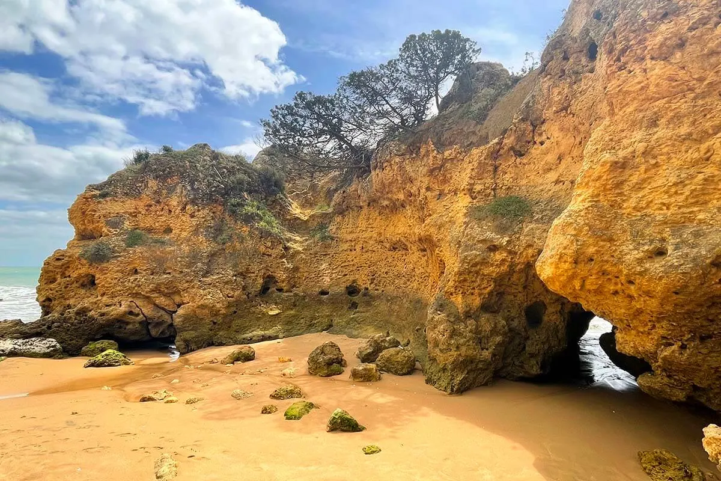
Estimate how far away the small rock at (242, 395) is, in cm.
646.1
